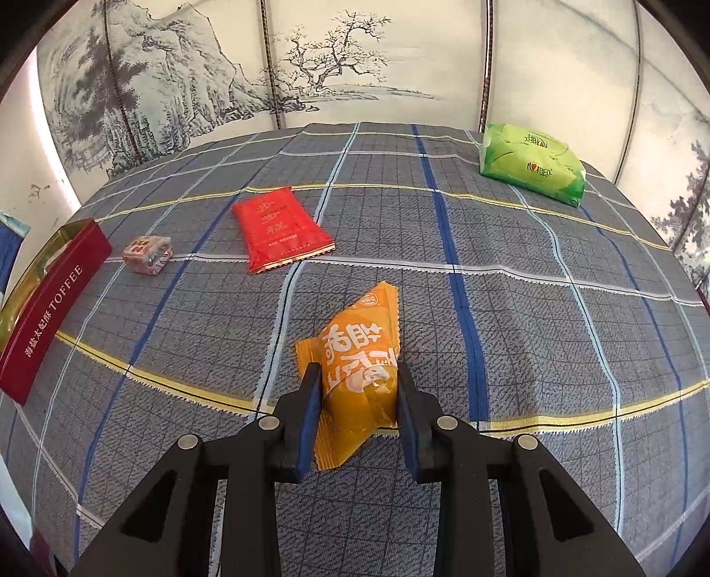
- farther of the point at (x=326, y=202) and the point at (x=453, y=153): point at (x=453, y=153)
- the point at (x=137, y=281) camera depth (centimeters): 19
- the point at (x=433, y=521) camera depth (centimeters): 8
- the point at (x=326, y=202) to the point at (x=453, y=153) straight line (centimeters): 22
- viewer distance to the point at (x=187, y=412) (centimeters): 12
